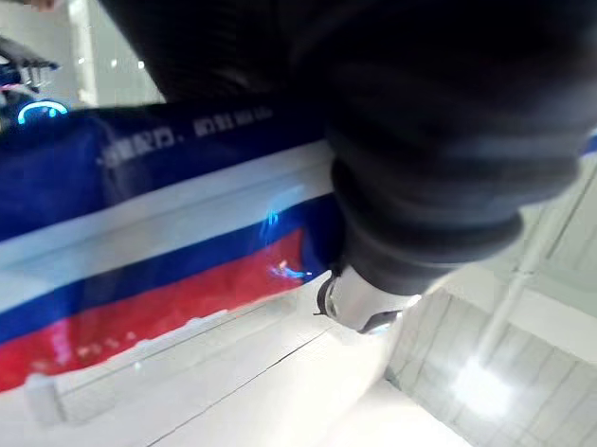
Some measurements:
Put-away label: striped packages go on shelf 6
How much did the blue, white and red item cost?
Can't tell from the photo
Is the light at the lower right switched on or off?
It is switched on and shining brightly.
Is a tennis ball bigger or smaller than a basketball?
A tennis ball is smaller than a basketball.
Is pixel column 215, row 196 farther from the camera than pixel column 417, row 291?
No
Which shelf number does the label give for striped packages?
The label says shelf 6.
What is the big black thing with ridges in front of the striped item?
A ridged, rubbery-looking gripper part
Depth ordering question: pixel column 418, row 295 in front of the toothpaste tube near column 136, row 262 relative to the camera?
No
